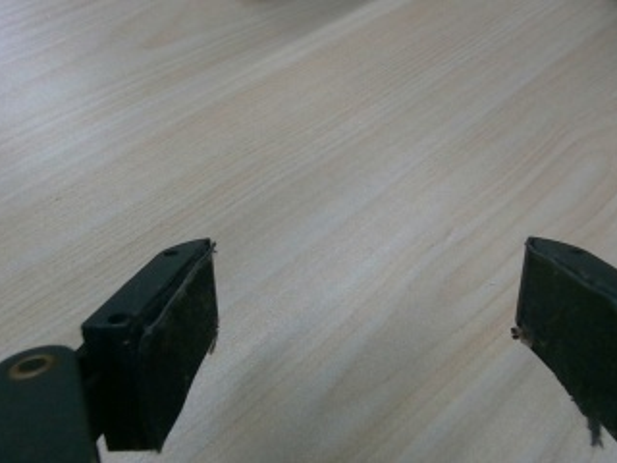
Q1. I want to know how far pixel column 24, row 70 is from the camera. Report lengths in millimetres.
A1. 194 mm

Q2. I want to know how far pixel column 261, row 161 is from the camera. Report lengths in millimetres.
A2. 167 mm

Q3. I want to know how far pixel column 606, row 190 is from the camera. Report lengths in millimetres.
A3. 159 mm

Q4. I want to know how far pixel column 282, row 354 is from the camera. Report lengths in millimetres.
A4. 127 mm

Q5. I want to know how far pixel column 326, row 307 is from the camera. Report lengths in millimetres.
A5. 135 mm

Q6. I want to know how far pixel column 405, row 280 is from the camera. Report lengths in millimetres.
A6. 139 mm

